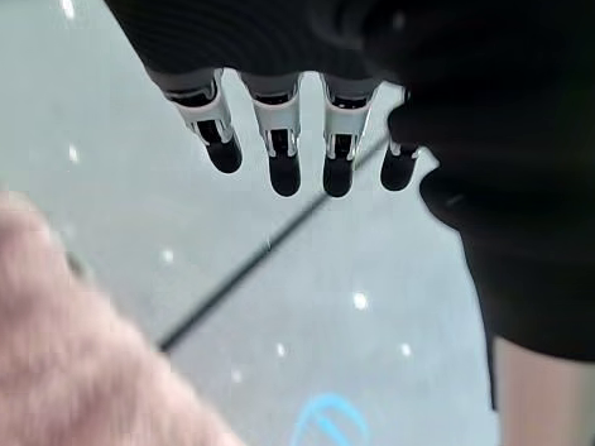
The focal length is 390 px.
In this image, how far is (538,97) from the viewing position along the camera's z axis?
1.92 inches

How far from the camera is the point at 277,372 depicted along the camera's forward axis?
0.658 ft

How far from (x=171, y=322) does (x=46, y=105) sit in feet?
0.423

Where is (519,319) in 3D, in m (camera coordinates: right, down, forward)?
(0.037, 0.016, 0.064)

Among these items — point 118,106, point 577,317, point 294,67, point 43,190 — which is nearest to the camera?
point 577,317

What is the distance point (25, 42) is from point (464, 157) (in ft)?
0.831

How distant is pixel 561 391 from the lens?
0.066 metres

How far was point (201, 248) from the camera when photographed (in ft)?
0.710

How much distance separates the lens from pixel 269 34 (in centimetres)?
7.2

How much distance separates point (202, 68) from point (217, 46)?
0.40 inches

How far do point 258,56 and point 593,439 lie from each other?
95 mm

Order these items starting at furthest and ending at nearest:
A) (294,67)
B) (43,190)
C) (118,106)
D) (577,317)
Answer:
(118,106)
(43,190)
(294,67)
(577,317)

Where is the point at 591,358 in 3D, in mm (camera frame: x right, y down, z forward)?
(48, 22, 60)

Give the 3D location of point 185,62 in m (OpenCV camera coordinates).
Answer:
(-0.022, -0.032, 0.084)

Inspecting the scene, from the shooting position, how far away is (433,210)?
69 mm

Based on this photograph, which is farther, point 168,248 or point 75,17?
point 75,17

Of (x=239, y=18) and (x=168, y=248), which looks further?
(x=168, y=248)

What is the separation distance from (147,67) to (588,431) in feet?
0.373

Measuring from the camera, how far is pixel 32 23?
0.235 meters

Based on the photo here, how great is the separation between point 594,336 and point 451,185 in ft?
0.107

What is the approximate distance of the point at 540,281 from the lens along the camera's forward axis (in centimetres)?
5.7

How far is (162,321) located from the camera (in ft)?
0.619
